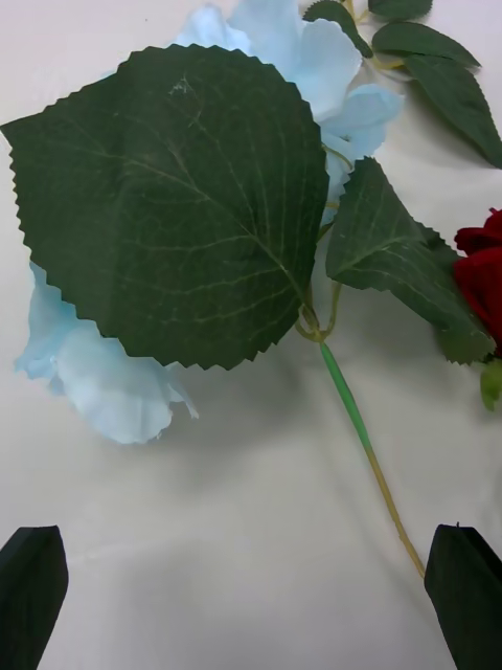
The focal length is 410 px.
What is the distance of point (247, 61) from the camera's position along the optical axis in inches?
4.42

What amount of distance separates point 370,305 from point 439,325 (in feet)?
0.169

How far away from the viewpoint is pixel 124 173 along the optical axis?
0.101 m

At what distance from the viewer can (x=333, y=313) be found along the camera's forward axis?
7.03 inches

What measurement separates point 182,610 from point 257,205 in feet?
0.462

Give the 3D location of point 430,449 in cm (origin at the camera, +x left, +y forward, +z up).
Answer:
(-7.4, 16.7, -4.7)

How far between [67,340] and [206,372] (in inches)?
2.70

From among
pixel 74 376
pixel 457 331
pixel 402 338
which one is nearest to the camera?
pixel 74 376

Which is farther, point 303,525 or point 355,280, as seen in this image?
point 303,525

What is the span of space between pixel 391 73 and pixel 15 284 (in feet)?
0.710

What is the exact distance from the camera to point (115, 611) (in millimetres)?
144

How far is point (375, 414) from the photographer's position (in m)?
0.169

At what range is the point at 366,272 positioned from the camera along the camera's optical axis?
5.25 inches

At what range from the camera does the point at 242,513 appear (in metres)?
0.155

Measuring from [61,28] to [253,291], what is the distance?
7.90 inches

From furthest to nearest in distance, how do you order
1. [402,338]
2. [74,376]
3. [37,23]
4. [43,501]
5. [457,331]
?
[37,23] → [402,338] → [43,501] → [457,331] → [74,376]

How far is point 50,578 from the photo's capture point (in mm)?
92

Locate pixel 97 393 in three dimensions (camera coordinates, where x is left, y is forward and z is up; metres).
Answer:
(0.039, 0.105, -0.015)

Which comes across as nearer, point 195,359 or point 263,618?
point 195,359

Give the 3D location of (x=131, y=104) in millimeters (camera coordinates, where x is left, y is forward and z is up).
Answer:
(30, 105, 60)

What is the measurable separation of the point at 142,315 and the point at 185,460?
80 millimetres

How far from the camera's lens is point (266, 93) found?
0.113 metres

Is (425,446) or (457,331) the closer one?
(457,331)
